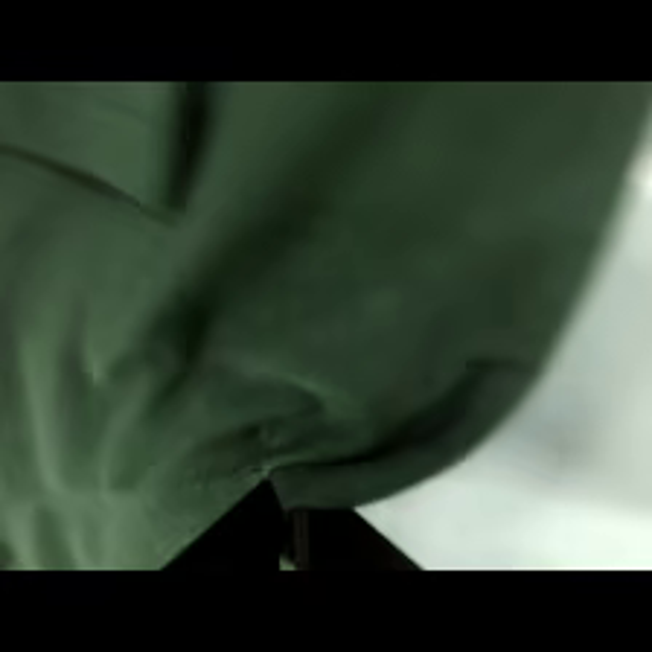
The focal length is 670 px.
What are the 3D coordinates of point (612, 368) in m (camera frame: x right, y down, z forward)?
(0.062, 0.001, 0.125)

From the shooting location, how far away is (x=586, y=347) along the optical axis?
0.419ft

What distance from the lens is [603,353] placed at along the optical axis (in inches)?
4.93

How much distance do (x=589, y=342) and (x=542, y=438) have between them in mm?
24

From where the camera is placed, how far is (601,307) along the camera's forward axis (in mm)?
123

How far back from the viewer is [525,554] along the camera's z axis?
15.6cm

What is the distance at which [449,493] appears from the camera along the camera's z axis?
16.0 centimetres

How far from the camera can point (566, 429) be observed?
0.447ft

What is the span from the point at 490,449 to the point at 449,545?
3.3cm

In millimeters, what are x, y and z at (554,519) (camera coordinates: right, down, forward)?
(60, 35, 147)

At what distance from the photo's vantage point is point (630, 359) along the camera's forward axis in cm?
12.2

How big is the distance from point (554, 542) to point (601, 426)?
0.111 feet

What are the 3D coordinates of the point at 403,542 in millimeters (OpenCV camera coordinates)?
(32, 47, 175)

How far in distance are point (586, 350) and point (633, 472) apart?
27mm

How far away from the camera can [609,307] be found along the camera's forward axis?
4.81 inches

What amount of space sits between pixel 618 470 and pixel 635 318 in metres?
0.033

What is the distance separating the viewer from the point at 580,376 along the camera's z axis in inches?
5.13
